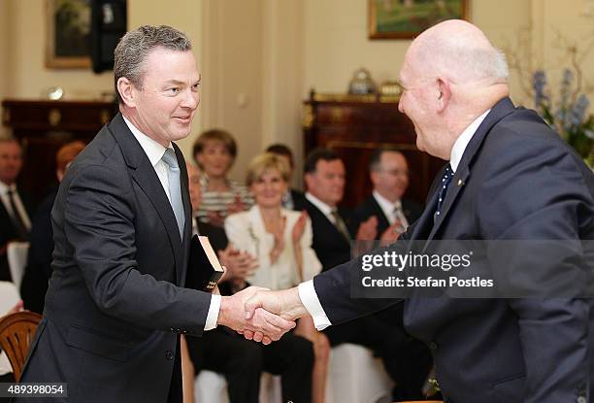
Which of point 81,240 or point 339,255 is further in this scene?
point 339,255

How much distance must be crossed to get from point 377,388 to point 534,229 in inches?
128

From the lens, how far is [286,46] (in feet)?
28.4

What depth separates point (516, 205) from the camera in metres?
1.95

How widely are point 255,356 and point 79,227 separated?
2.17 meters

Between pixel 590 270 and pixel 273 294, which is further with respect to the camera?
pixel 273 294

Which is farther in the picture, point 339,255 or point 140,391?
point 339,255

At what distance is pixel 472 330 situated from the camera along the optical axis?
2115 millimetres

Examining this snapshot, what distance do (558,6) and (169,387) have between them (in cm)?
564

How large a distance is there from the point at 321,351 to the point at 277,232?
684mm

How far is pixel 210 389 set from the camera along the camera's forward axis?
4359 mm

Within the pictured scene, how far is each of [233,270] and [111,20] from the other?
4394mm

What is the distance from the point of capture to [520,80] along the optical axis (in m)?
8.05

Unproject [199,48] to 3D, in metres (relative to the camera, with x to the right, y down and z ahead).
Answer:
(-0.72, -1.14, 7.28)

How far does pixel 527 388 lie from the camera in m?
1.94

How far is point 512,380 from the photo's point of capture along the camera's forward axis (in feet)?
6.75

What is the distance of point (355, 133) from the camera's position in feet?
26.9

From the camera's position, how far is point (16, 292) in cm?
429

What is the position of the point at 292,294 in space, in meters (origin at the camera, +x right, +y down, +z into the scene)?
(-0.01, 0.27, 2.83)

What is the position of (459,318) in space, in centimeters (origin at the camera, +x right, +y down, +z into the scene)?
(35, 25, 212)

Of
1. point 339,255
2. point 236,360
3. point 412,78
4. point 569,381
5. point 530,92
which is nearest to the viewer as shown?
point 569,381

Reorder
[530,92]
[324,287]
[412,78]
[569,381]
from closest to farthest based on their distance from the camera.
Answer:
[569,381], [412,78], [324,287], [530,92]

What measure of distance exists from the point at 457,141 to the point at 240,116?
590 centimetres
